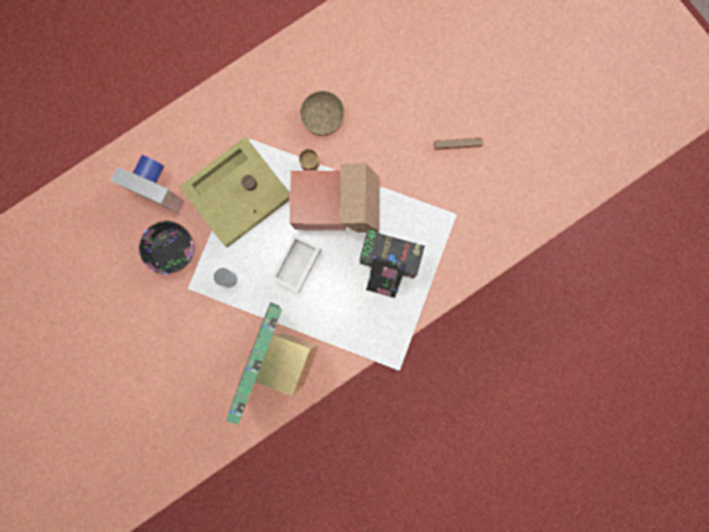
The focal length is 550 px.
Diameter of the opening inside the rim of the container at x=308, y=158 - 3.0 centimeters
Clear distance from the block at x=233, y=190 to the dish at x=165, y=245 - 3.1 centimeters
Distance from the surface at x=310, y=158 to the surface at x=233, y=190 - 13.7 centimeters
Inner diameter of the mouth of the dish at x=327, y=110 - 7.1 centimeters
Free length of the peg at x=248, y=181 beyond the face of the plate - 1.9 centimeters
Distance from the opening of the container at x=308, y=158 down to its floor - 2.1 centimeters
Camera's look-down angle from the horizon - 83°
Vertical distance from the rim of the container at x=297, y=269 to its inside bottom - 2.8 centimeters
